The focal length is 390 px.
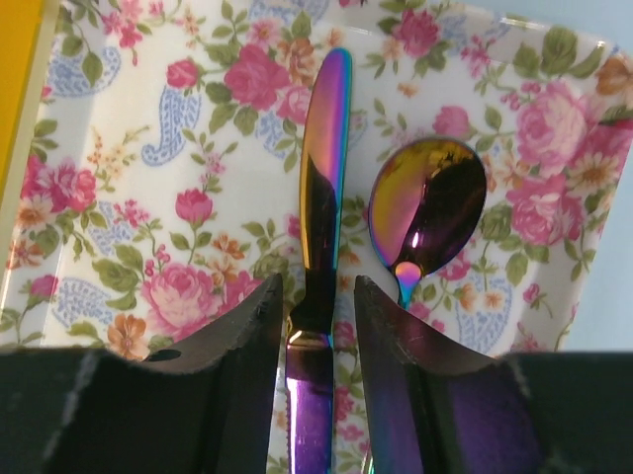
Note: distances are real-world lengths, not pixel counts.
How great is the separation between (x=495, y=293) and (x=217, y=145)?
0.411 feet

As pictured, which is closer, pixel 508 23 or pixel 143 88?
pixel 508 23

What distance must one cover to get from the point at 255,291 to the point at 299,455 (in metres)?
0.069

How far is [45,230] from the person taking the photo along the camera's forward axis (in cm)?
16.0

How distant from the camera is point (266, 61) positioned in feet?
0.503

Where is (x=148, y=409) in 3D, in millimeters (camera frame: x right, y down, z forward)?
(-19, 19, 42)

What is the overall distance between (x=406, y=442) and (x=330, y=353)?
0.083 m

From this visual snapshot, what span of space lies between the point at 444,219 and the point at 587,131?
69 millimetres

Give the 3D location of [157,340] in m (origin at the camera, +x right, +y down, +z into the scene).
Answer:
(-0.070, 0.043, 0.164)

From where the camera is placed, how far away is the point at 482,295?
0.495ft

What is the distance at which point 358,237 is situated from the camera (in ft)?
0.503

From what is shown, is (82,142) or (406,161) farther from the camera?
(82,142)

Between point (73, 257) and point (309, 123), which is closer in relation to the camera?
point (309, 123)

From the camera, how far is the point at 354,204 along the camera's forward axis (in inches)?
6.02

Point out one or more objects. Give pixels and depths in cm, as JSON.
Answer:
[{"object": "spoon", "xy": [427, 207], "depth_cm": 12.6}, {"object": "floral mat", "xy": [179, 178], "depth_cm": 15.9}, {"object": "knife", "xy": [325, 148], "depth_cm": 14.0}]

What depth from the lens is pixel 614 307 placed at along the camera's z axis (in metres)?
0.148

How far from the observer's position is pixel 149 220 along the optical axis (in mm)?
161

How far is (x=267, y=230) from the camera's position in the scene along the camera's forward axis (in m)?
0.157
